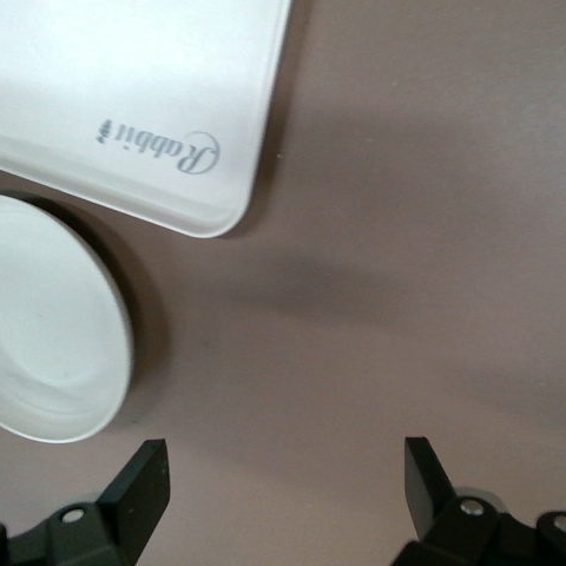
**How far from the camera would you say the round plate located at (34, 342) is in cm? Digits only.**
36.7

**Work out how far left or right the round plate located at (34, 342) is from the claw. Answer in cm.**
left by 21.6

